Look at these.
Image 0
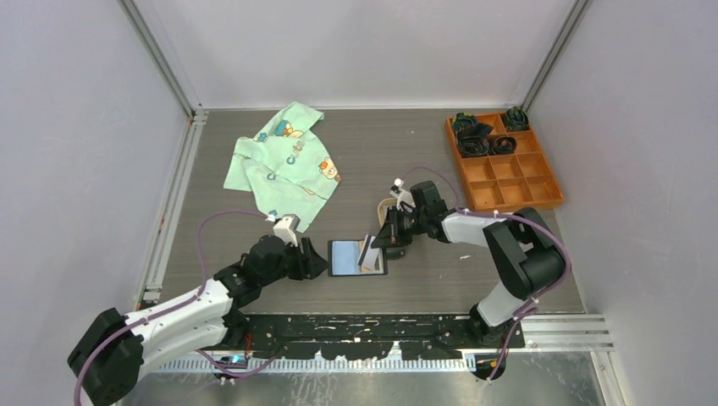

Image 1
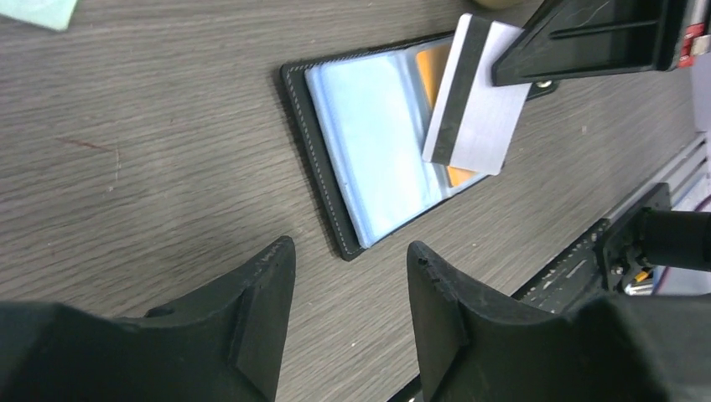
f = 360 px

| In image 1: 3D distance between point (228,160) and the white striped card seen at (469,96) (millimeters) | 143 |
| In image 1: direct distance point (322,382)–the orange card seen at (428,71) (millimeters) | 187 |
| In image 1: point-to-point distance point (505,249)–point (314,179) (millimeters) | 174 |
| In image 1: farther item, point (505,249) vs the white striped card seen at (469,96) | point (505,249) |
